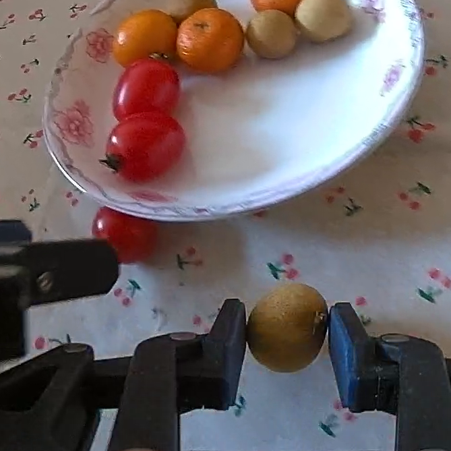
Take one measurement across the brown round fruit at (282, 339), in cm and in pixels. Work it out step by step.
True size: about 2.7 cm
Endpoints: (275, 371), (297, 283)
Apparent size = sqrt((297 - 275)^2 + (371 - 283)^2) = 91 px
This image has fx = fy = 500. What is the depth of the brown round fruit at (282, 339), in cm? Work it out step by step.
Distance = focal length * true size / apparent size = 500 * 2.7 / 91 = 14.8 cm
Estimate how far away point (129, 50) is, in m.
0.24
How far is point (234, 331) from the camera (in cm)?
12.1
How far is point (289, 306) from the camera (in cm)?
13.9
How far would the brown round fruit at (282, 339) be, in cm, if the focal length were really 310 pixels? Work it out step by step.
Distance = focal length * true size / apparent size = 310 * 2.7 / 91 = 9.2 cm
